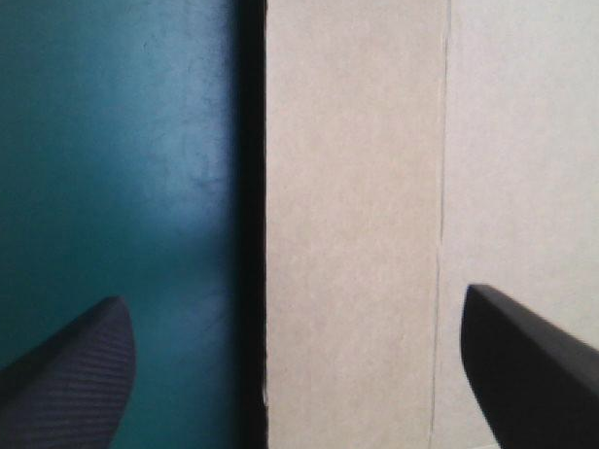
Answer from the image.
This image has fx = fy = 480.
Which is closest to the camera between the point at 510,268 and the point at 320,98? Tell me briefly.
That's the point at 320,98.
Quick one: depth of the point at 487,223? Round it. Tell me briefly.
I'd say 0.25 metres.
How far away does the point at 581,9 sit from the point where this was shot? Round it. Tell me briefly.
Somewhere near 0.25 metres.
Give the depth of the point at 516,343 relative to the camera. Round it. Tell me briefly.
Estimated at 0.10 metres.
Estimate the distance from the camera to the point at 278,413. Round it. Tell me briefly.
The point at 278,413 sits about 0.22 metres away.
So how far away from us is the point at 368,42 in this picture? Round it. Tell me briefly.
Somewhere near 0.21 metres.
